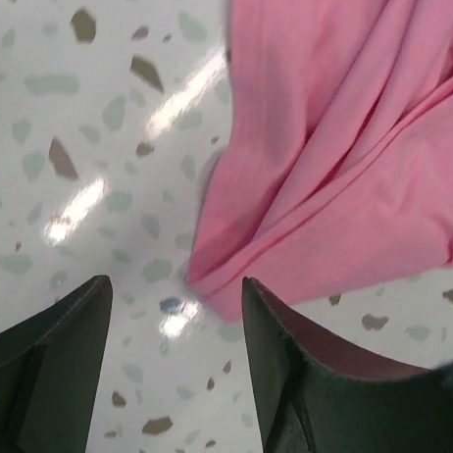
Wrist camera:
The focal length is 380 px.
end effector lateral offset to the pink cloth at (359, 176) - 10 cm to the right
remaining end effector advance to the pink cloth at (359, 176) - 8 cm
